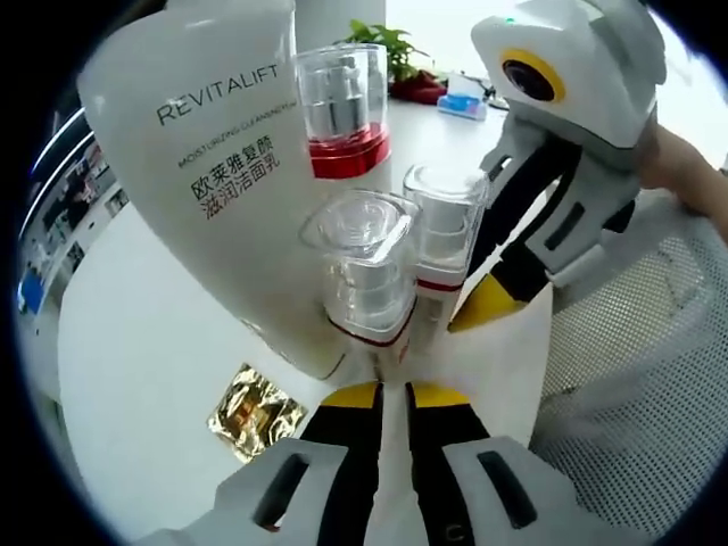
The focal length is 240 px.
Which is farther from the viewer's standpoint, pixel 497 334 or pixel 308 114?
pixel 497 334

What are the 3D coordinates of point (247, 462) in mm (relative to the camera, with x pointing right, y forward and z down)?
(-94, 106, 123)

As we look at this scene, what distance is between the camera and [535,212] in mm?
264

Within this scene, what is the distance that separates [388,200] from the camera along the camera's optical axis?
0.218 feet

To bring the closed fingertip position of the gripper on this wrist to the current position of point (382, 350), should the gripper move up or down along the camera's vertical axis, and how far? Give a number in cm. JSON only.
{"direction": "up", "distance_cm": 2.4}

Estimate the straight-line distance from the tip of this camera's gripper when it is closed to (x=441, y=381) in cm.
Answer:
4.9

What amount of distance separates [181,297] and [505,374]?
12.34 inches

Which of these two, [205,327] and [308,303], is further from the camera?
[205,327]

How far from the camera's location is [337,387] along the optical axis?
0.146 m

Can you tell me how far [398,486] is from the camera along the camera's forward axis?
105 mm

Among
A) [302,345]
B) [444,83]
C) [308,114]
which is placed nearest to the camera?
[308,114]

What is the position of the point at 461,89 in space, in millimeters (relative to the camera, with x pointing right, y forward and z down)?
(230, 547, -589)

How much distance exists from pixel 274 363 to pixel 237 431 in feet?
0.203

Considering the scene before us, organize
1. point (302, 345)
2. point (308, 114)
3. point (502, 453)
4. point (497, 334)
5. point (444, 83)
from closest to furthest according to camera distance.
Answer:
point (502, 453)
point (308, 114)
point (302, 345)
point (497, 334)
point (444, 83)

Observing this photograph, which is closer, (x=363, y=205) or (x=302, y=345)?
(x=363, y=205)

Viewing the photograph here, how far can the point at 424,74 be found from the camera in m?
0.674

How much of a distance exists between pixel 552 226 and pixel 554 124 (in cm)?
5.1

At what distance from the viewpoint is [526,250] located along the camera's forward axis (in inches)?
3.88

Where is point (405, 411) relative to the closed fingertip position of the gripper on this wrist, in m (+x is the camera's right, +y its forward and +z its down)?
(0.014, 0.012, 0.032)

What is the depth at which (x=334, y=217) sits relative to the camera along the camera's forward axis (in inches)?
2.47

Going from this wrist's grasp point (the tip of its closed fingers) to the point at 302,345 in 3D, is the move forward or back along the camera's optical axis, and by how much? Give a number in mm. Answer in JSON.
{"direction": "back", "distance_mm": 33}

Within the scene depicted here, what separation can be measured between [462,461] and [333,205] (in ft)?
0.257

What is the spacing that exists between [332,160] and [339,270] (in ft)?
0.132

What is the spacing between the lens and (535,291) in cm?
9.9

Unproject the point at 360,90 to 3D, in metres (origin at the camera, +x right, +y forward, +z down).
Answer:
(-0.010, 0.067, -0.069)

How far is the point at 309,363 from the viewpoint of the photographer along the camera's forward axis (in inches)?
4.11

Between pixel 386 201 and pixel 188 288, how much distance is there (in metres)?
0.256
